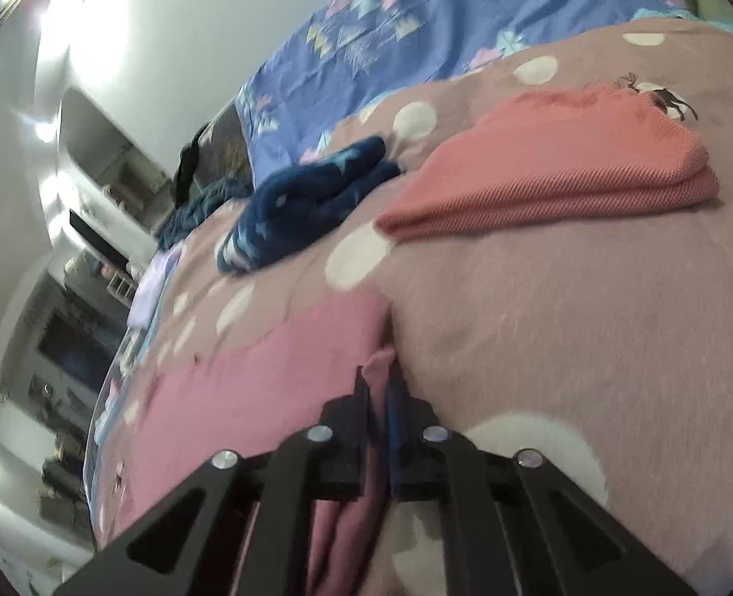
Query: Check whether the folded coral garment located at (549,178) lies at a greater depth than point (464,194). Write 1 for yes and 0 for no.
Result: 0
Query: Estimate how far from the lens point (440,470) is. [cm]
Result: 6.9 centimetres
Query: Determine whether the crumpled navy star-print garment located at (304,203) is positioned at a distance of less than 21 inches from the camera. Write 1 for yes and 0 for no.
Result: 1
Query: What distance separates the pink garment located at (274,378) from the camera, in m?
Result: 0.179 metres
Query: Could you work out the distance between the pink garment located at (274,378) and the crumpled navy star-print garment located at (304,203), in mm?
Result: 198 millimetres
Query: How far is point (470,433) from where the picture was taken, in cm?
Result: 8.8 centimetres
